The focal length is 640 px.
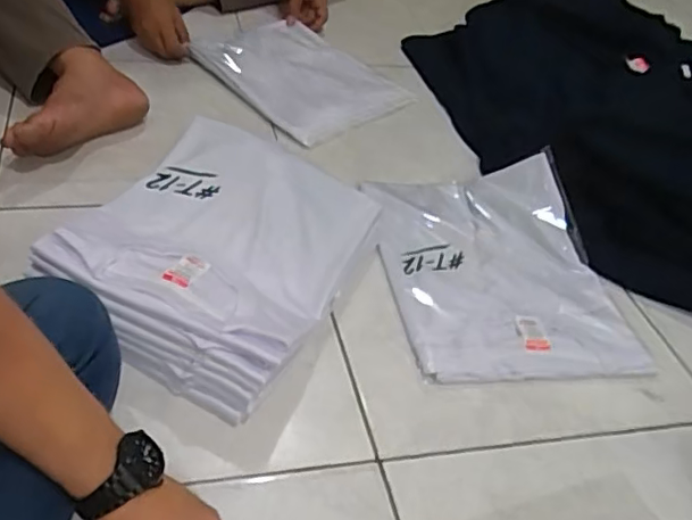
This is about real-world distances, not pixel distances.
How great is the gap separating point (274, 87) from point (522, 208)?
43.5 cm

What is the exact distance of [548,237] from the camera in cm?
86.5

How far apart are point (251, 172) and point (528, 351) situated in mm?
377

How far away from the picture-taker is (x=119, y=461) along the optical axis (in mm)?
439

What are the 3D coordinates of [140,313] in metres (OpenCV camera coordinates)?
(-0.197, 0.051, 0.594)

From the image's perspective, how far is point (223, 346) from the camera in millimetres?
577

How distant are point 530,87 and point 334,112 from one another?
1.307 feet

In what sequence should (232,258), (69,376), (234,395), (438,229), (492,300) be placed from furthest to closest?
(438,229), (492,300), (232,258), (234,395), (69,376)

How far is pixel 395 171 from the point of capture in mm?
933

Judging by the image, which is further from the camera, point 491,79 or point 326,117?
point 491,79

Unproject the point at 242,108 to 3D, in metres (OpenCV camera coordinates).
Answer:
(-0.166, -0.240, 1.004)

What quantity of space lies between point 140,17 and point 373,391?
732 millimetres

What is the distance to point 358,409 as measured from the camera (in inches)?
26.12

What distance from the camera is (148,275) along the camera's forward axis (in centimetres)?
62.1

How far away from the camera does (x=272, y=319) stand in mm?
619

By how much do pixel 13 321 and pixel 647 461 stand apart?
1.980 feet

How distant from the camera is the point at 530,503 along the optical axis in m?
0.612

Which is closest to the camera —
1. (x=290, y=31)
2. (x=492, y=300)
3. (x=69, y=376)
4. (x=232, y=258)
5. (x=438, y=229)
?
(x=69, y=376)

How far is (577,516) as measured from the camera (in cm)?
60.9

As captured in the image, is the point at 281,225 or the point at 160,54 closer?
the point at 281,225

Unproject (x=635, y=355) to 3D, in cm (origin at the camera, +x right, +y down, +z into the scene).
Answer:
(32.5, 10.8, 76.1)

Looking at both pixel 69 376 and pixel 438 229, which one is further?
pixel 438 229

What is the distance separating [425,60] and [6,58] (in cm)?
72.6
